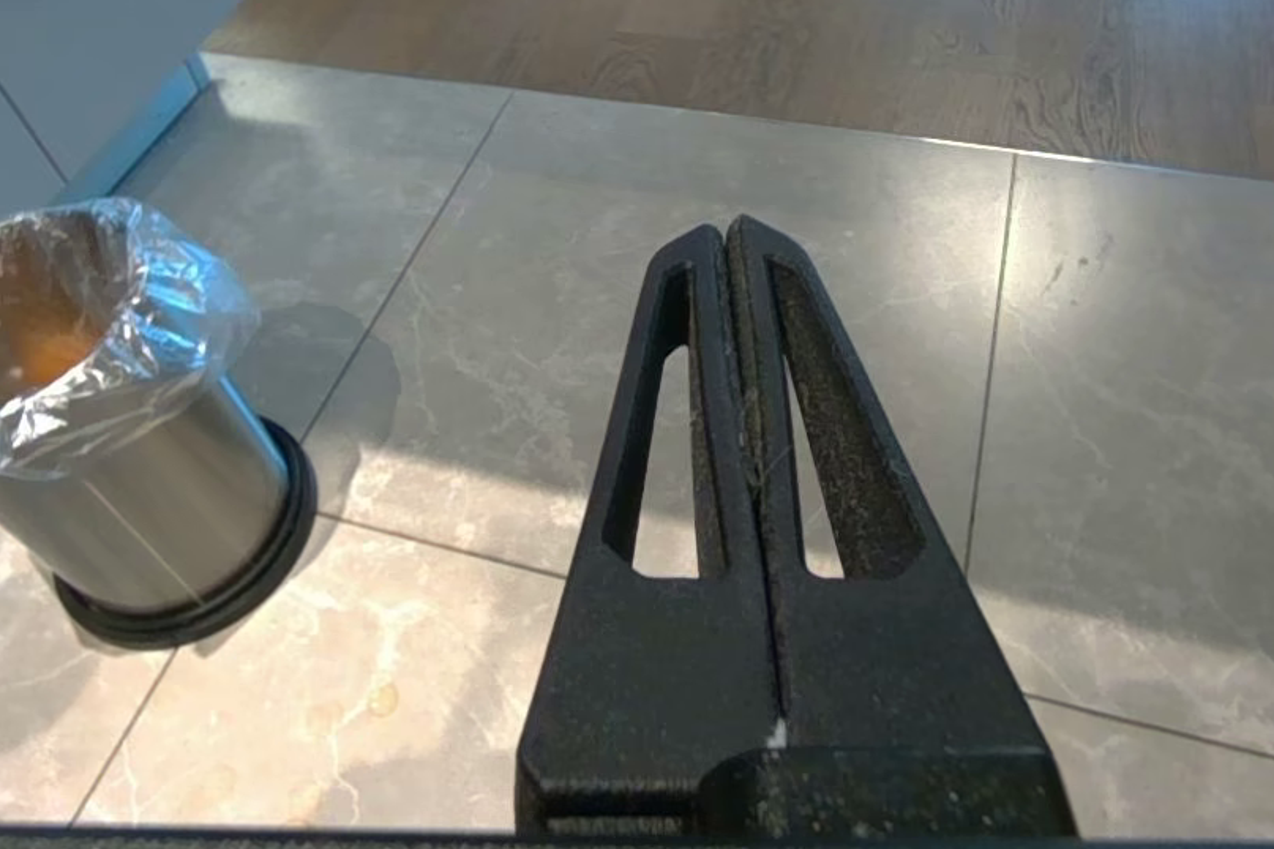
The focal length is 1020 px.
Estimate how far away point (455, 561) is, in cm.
83.6
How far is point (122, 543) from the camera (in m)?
0.729
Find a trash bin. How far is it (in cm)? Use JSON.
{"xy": [48, 343], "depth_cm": 77.2}
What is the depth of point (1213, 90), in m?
1.114
